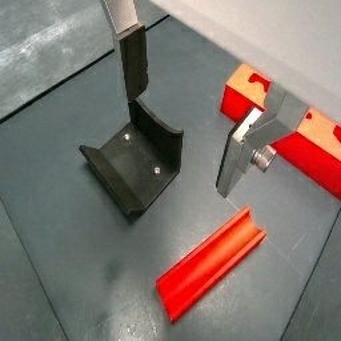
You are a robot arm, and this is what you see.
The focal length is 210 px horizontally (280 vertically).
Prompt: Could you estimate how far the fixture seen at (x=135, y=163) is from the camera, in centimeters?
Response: Around 34.3 centimeters

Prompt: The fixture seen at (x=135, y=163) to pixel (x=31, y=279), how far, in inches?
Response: Around 7.2 inches

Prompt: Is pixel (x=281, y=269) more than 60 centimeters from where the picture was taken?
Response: No

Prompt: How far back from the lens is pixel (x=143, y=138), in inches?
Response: Around 14.4 inches

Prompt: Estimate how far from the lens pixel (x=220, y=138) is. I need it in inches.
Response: Around 14.8 inches

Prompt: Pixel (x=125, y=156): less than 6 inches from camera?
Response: No

